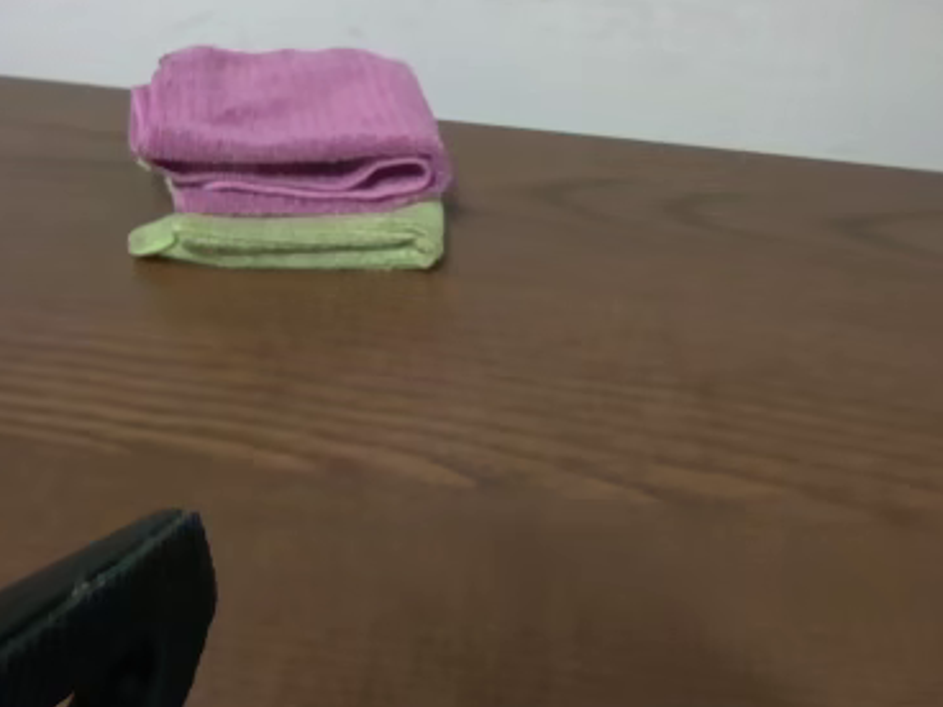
**Question:** Is the purple cloth @ x=283, y=134 broader than 400 mm? Write 1 for yes and 0 for no.
**Answer:** 0

**Question:** The lime-green cloth @ x=372, y=239 needs to end up where the purple cloth @ x=283, y=134 is; how far left/right, up/down and forward/back should it go by the camera's axes? (Unit: millimeters) Positive means right and up and forward.
**Answer:** (-44, +54, -10)

